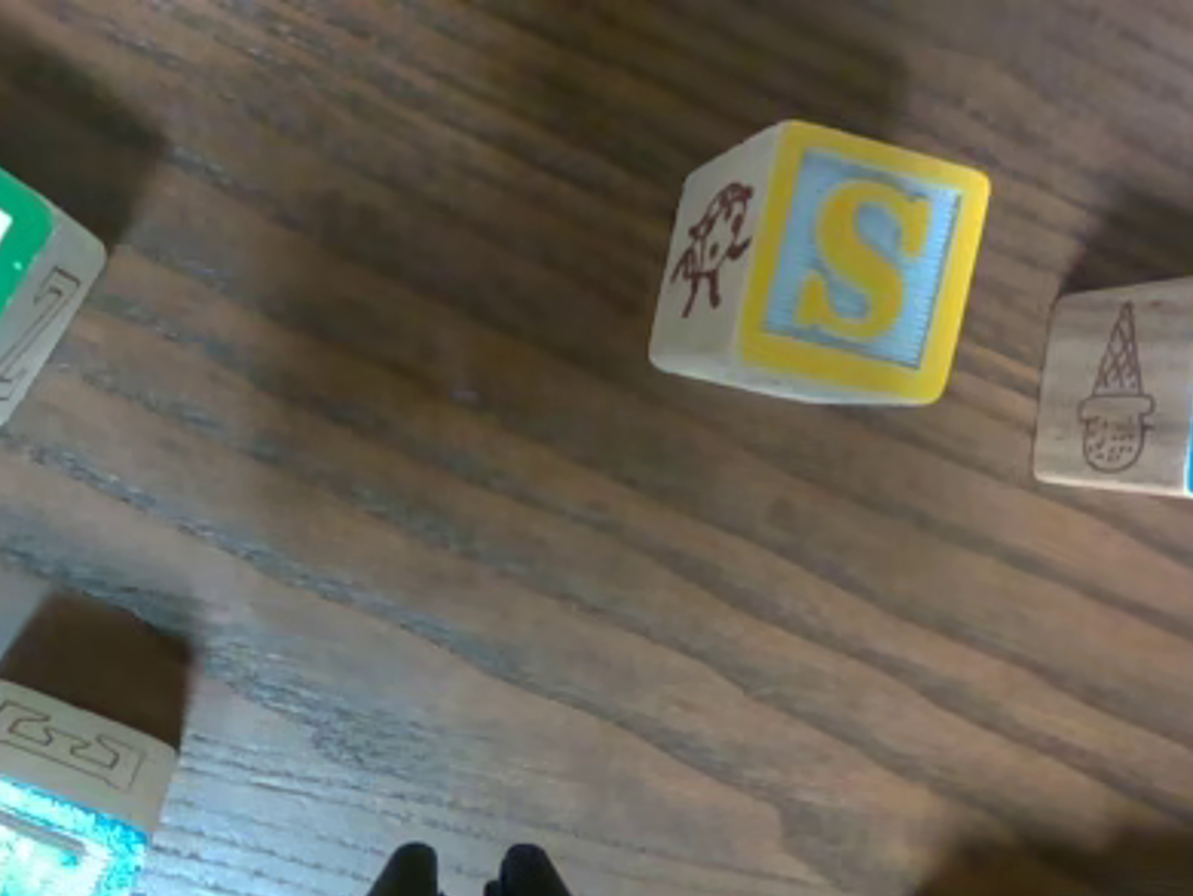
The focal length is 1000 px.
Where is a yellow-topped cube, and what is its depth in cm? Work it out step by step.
Location: (827, 227)
Edges: (673, 233), (966, 298)
Size in the image = sqrt((966 - 673)^2 + (298 - 233)^2) = 300 px
True size ≈ 4.0 cm
Distance from the camera = focal length * true size / size in the image = 1000 * 4.0 / 300 = 13.3 cm
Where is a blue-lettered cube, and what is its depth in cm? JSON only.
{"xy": [16, 821], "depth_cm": 11.7}
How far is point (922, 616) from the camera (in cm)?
16.5
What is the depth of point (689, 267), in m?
0.140
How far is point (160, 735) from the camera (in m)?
0.148
